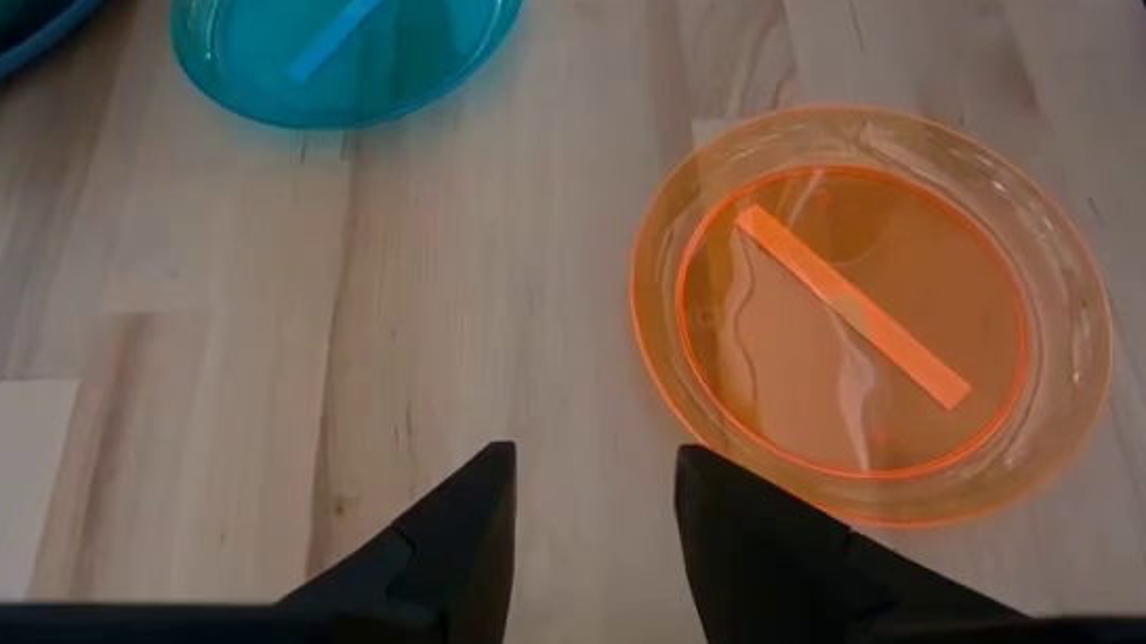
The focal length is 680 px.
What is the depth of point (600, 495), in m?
0.22
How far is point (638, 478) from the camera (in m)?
0.22
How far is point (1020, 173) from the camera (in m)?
0.25
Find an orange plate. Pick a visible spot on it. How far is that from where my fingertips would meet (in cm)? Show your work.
Where the fingertips would meet: pixel (608, 483), depth: about 11.0 cm
Orange plate: pixel (869, 297), depth: about 24.0 cm
Ahead = object depth - fingertip depth = 24.0 - 11.0 = 13.0 cm
Right of the fingertips: about 10.4 cm
Down from the fingertips: about -4.3 cm
Straight-line distance = sqrt(ahead^2 + right^2 + down^2) = sqrt(13.0^2 + 10.4^2 + (-4.3)^2) = 17.2 cm
